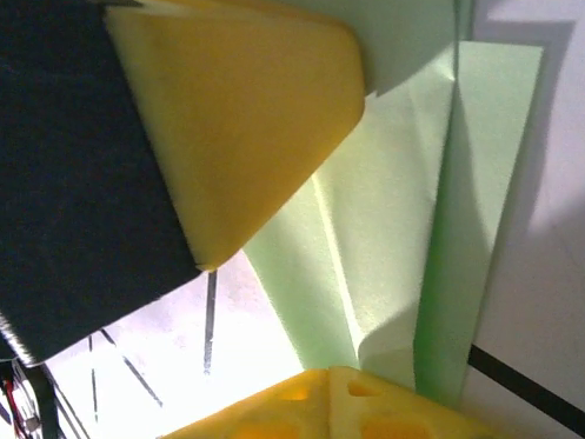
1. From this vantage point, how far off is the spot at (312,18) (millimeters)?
72 millimeters
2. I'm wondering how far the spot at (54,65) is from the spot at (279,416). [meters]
0.057 meters
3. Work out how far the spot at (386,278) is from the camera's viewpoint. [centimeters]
8.5 centimeters
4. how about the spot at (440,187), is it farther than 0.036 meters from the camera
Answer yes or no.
Yes
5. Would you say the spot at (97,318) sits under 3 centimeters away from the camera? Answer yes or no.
No
